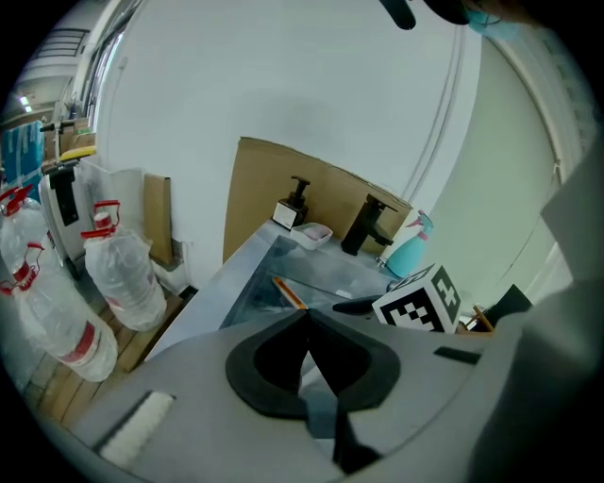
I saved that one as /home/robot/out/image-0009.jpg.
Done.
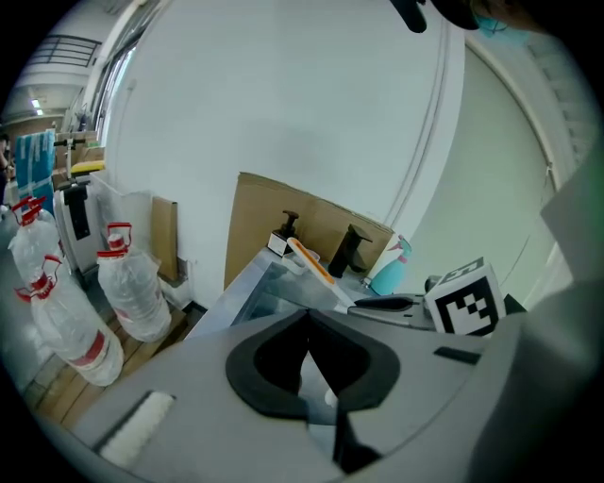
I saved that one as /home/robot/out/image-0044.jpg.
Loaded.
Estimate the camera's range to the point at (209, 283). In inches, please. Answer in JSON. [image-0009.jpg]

{"value_in": 6.6}

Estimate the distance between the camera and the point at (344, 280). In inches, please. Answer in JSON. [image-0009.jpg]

{"value_in": 15.3}

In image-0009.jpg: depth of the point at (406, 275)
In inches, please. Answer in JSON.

{"value_in": 15.2}

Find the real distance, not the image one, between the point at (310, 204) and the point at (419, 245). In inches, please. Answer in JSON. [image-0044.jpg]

{"value_in": 20.1}

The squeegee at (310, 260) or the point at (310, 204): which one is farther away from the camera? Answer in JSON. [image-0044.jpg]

{"value": "point at (310, 204)"}

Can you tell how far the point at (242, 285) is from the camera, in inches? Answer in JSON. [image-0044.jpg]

{"value_in": 11.4}

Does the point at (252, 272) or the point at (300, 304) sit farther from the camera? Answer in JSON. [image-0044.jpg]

{"value": "point at (300, 304)"}

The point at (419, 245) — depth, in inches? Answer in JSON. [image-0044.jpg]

{"value_in": 20.7}

